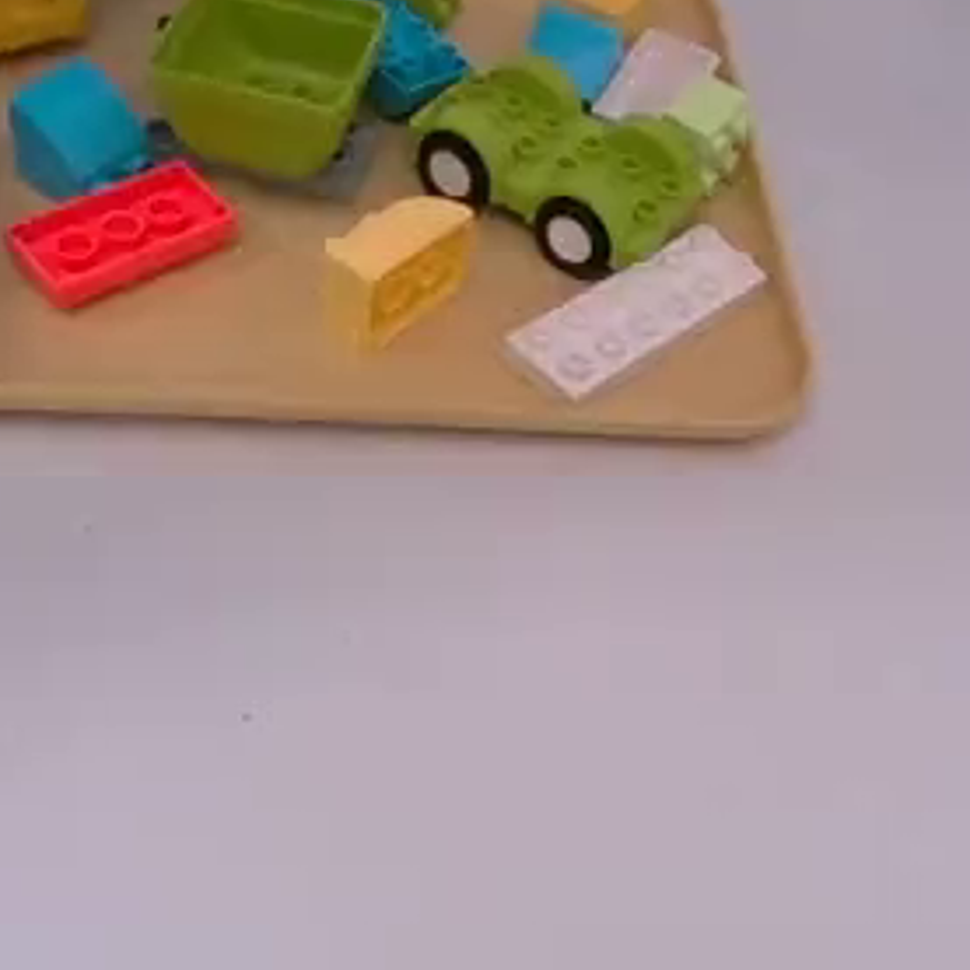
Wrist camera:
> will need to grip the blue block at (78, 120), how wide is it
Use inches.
1.5 in
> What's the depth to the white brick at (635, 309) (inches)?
17.7 in
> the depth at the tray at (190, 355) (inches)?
16.5 in
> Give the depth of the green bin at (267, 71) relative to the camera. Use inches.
18.5 in
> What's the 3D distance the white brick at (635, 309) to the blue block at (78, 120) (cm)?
18.7 cm
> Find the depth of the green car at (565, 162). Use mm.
466 mm
